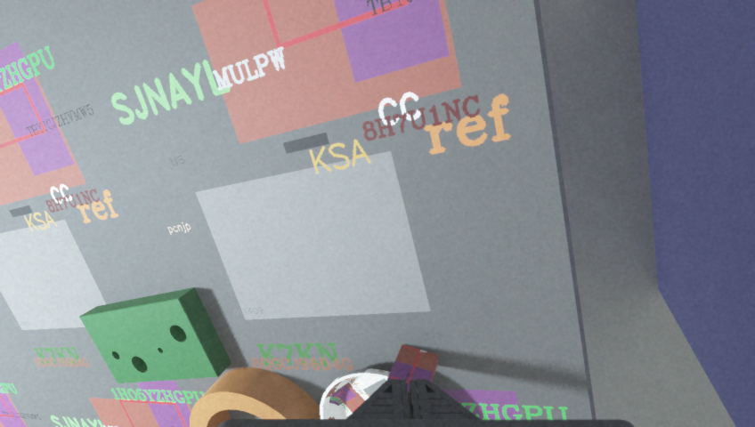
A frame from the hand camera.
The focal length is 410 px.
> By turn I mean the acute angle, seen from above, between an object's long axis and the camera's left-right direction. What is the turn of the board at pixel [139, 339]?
20°.
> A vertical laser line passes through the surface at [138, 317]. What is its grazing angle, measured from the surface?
90°.
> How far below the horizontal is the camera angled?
62°.
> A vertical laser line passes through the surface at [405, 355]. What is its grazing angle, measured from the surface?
0°.
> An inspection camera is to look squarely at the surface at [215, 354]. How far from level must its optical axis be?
0°.
